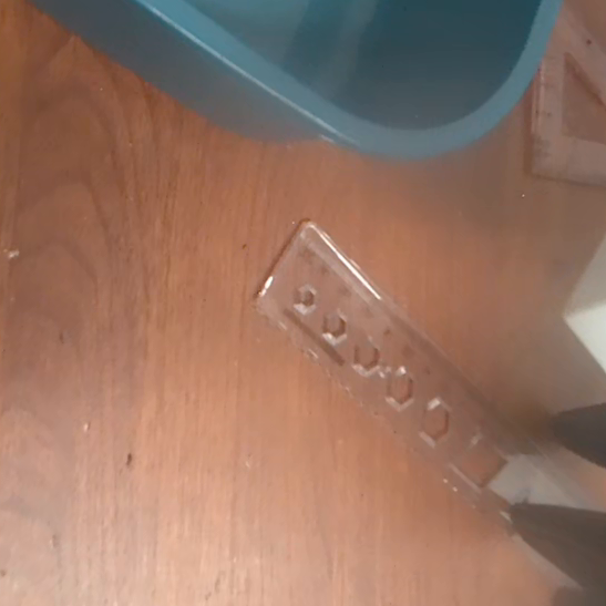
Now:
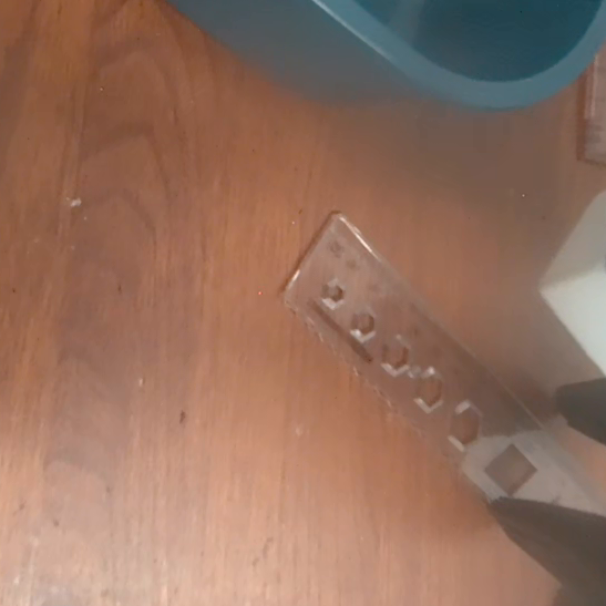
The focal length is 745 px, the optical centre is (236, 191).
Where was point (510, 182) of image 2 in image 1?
[457, 203]
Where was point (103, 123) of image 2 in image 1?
[39, 173]
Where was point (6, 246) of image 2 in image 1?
out of view
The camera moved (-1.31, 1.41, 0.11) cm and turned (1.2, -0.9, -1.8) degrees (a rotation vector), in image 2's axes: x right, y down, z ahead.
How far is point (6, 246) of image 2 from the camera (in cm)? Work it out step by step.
Match in image 1: out of view, so can't triangulate
Depth ≈ 17.7 cm
